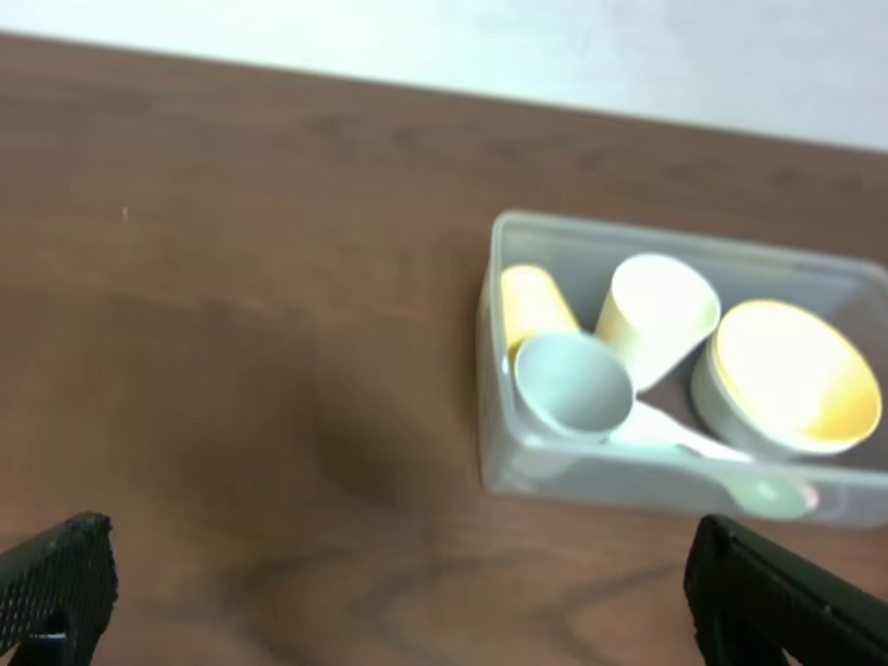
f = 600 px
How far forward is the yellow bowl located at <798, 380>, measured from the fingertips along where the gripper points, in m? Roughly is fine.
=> Approx. 0.30m
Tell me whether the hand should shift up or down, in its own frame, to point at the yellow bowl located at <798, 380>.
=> Down
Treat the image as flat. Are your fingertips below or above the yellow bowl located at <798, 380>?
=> Below
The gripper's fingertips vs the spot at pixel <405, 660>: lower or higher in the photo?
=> Higher
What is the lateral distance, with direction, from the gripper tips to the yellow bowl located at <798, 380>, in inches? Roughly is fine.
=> 12in to the right
